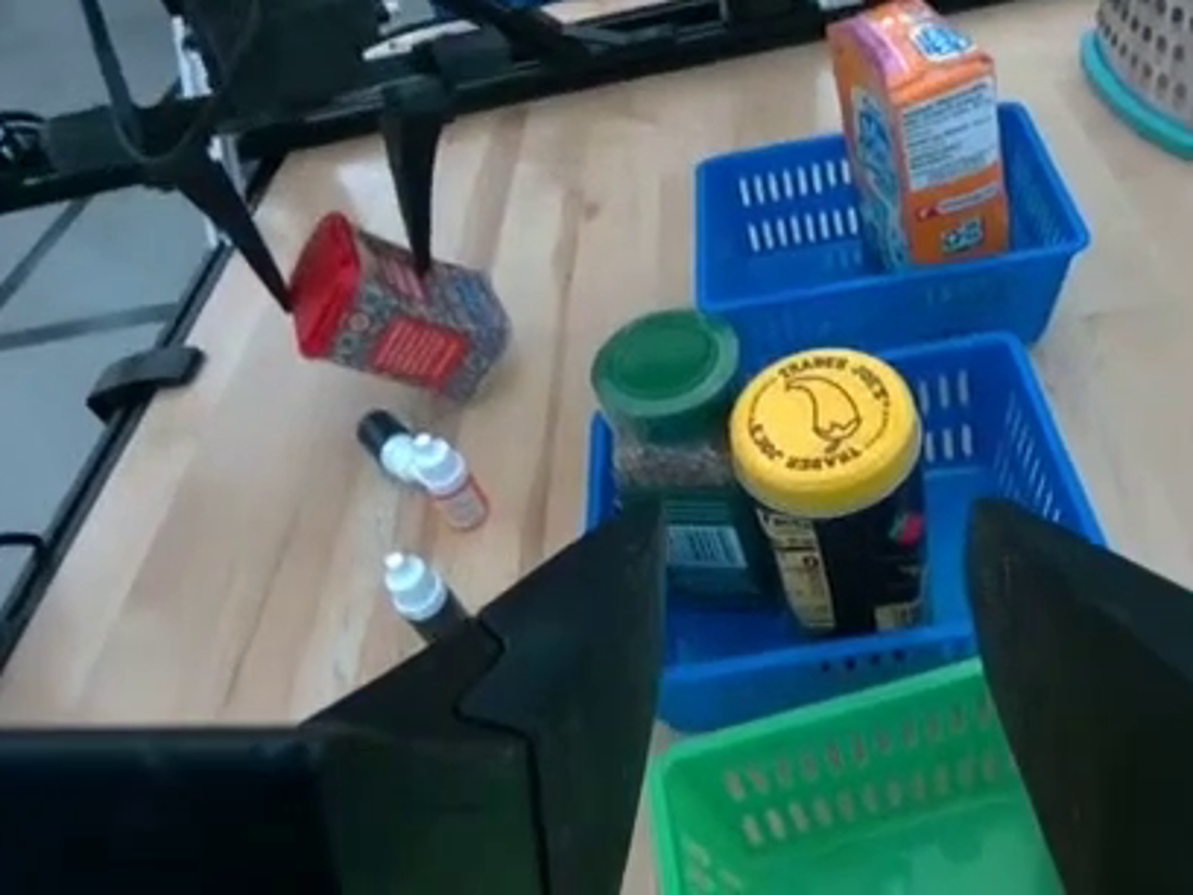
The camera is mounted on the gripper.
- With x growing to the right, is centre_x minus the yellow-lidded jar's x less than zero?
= yes
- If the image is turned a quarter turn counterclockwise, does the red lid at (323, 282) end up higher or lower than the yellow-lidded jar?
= lower
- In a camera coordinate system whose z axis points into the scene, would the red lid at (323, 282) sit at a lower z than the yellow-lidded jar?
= no
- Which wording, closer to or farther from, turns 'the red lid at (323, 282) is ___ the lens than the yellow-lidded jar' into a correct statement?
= farther from
